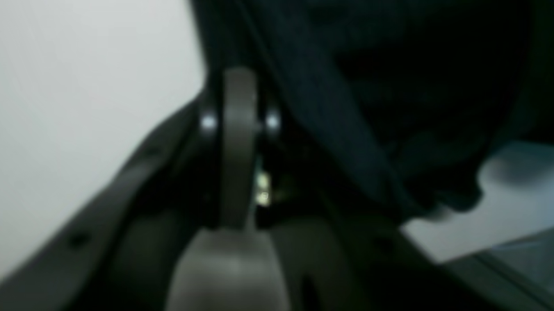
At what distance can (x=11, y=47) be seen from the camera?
121 millimetres

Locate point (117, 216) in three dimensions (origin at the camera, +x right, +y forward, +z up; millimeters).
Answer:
(-29, 66, -11)

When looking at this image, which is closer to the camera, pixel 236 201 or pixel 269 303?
pixel 236 201

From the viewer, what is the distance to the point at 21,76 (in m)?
0.125

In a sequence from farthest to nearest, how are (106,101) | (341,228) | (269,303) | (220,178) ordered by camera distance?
(269,303) > (106,101) > (220,178) > (341,228)

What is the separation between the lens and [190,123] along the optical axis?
3.78 inches

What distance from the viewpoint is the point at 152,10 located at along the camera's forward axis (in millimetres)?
131

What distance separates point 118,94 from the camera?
0.447 feet

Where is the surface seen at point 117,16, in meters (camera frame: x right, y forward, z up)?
(-0.058, 0.128, 0.051)

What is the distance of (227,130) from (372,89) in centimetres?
8.3

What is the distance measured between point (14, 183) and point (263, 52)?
4.23 inches

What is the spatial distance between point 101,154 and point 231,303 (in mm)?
92

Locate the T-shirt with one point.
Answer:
[406,44]

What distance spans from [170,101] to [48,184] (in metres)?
0.058

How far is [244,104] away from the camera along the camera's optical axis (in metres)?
0.095

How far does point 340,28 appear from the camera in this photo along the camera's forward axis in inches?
5.63

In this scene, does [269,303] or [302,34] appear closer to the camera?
[302,34]

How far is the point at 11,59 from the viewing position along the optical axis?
0.122 metres
